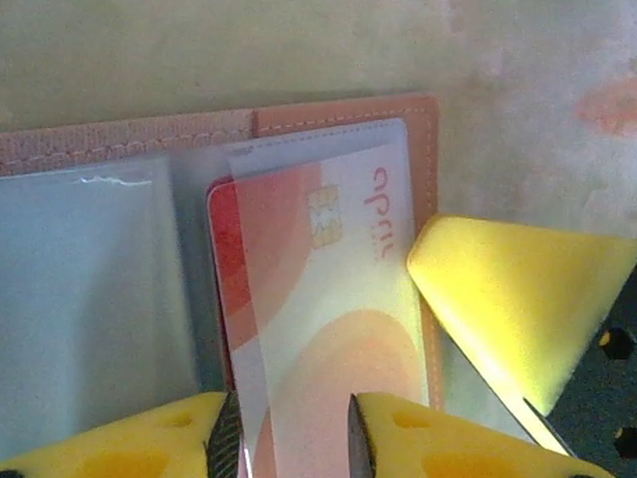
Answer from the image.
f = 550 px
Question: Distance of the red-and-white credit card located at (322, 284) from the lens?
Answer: 11.4 cm

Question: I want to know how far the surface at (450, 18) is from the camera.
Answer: 14.2 cm

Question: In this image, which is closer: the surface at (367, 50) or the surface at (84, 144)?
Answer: the surface at (84, 144)

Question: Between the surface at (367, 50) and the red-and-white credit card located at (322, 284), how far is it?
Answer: 5.3 cm

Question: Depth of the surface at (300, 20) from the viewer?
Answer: 10.6 cm

